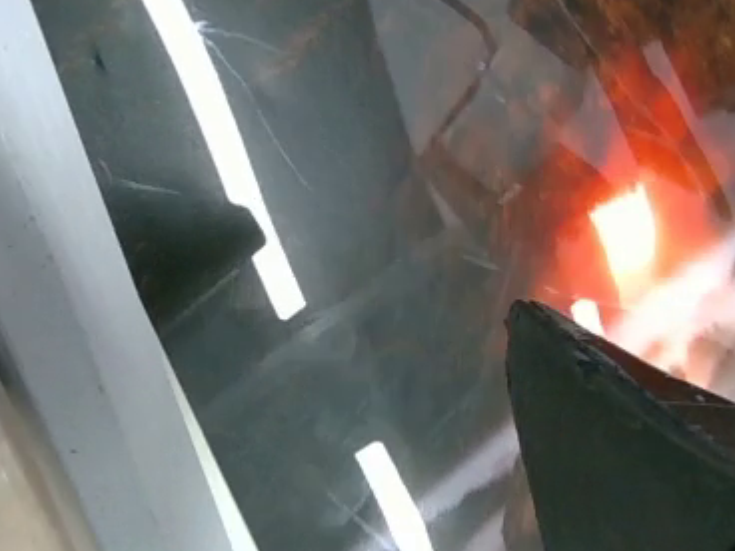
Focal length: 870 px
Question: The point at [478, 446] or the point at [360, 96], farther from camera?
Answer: point at [478, 446]

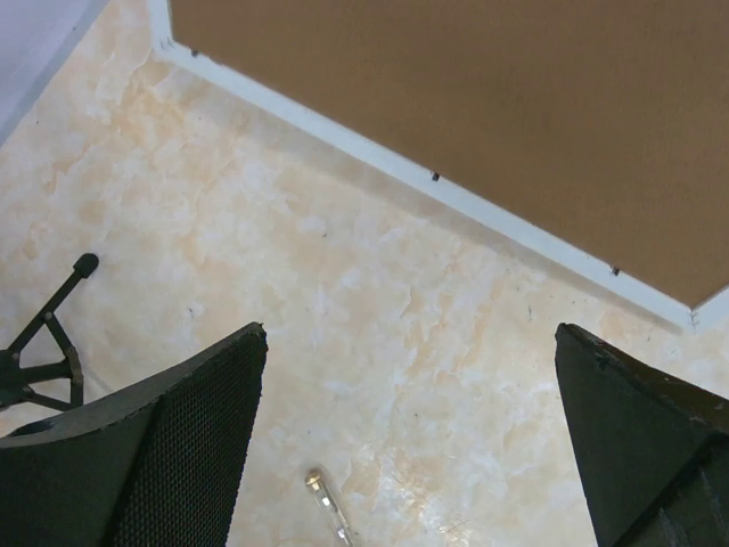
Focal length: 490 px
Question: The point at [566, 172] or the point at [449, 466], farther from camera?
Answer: point at [449, 466]

